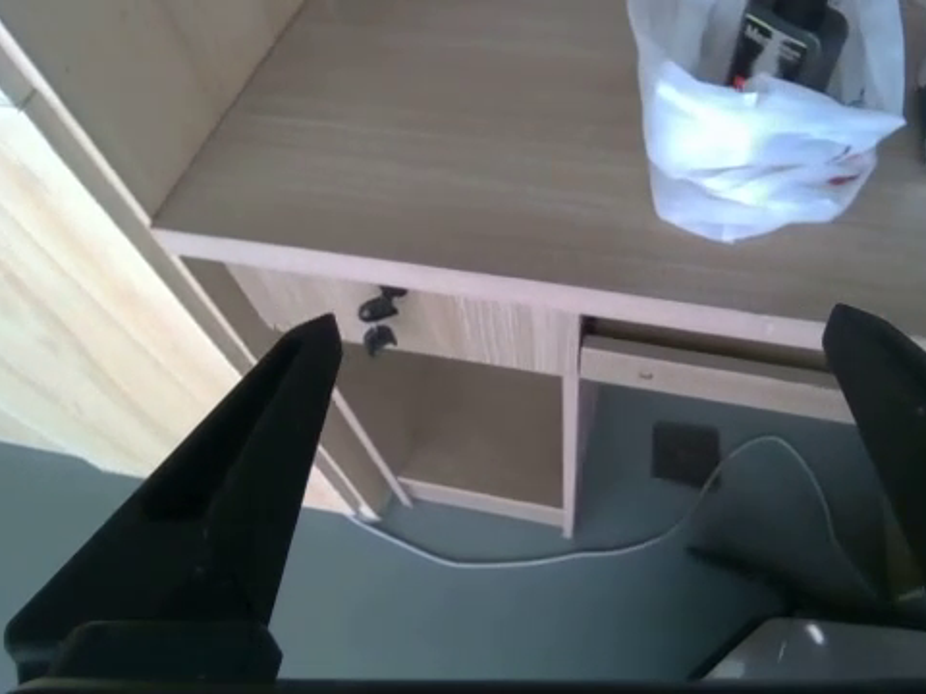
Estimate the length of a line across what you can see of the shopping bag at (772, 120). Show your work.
True span ≈ 15.3 cm
Opposite edges: (645, 120), (901, 120)
Span in pixels = 901 - 645 = 256 px
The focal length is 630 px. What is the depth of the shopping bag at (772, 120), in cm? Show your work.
Depth = focal length · true span / span in pixels = 630 · 15.3 / 256 = 37.7 cm
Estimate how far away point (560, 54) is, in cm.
53.9
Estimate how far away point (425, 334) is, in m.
0.517
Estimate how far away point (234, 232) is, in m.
0.444
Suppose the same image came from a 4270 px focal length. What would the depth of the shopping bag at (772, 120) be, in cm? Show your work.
Depth = focal length · true span / span in pixels = 4270 · 15.3 / 256 = 255.2 cm
